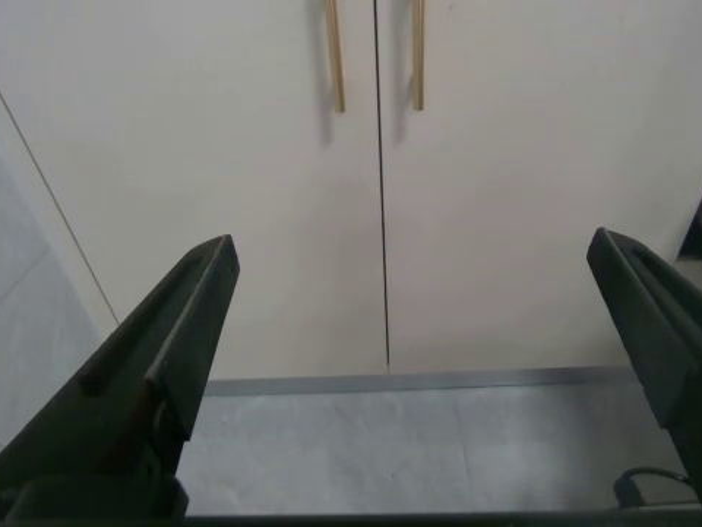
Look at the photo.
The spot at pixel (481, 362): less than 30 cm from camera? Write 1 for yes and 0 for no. 0
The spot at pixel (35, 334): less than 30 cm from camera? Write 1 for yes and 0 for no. 0
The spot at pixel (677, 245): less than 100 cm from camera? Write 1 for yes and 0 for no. 1
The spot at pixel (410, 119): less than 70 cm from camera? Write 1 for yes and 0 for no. 1
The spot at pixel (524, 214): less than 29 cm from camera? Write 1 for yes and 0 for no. 0
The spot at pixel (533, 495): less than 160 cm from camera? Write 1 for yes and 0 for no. 1
